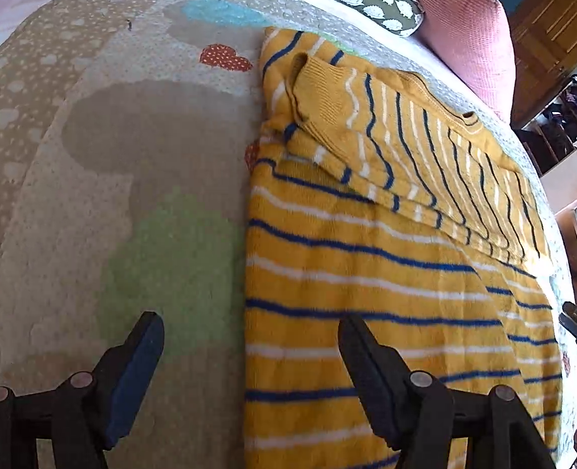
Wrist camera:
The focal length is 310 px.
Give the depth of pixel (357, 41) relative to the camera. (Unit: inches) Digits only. 13.5
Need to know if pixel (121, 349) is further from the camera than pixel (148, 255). no
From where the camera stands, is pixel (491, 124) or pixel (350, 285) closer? pixel (350, 285)
